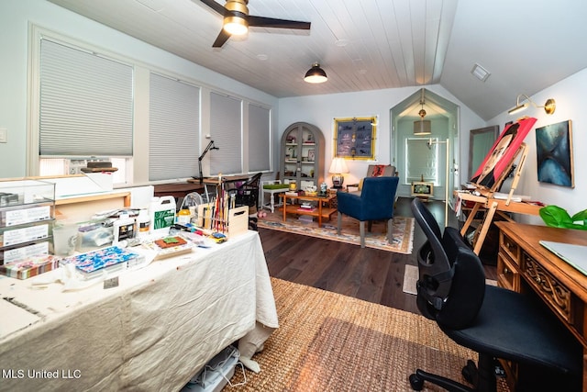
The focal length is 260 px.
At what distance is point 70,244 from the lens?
1.07 m

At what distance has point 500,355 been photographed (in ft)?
3.11

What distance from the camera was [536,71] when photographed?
2.46 meters

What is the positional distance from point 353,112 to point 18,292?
6.04 m

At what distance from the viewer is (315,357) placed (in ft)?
5.06

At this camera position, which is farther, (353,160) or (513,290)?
(353,160)

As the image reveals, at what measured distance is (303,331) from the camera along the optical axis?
177 centimetres

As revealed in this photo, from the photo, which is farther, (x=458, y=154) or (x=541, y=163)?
(x=458, y=154)

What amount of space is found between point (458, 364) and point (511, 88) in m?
3.17

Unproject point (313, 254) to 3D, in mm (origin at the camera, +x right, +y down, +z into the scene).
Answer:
(239, 711, 3188)

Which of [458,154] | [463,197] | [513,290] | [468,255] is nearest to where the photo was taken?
[468,255]

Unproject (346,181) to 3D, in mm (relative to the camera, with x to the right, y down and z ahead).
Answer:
(1229, -342, 6137)

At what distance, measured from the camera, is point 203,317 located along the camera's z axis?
113 cm

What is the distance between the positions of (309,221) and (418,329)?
115 inches

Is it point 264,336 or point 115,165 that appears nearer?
point 264,336

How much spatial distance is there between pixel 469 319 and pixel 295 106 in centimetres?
617

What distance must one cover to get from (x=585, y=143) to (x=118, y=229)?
311cm

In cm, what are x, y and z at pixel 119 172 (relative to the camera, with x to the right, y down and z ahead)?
(-237, -33, 359)

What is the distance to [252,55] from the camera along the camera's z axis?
3.89 m

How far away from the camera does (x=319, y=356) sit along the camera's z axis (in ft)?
5.08

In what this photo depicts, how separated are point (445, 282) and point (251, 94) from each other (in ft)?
18.0

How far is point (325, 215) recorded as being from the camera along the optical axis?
4.29m

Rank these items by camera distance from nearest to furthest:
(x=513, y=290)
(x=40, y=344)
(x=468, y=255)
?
(x=40, y=344)
(x=468, y=255)
(x=513, y=290)
